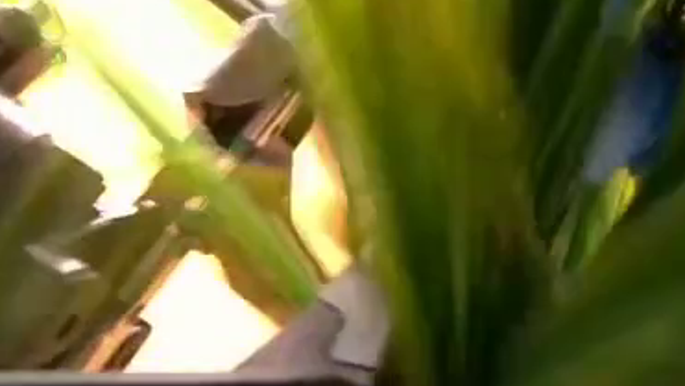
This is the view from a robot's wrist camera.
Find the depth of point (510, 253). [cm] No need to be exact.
8
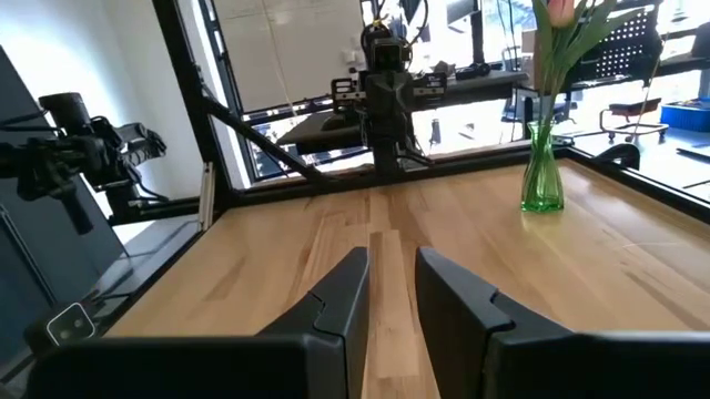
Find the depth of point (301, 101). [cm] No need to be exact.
328
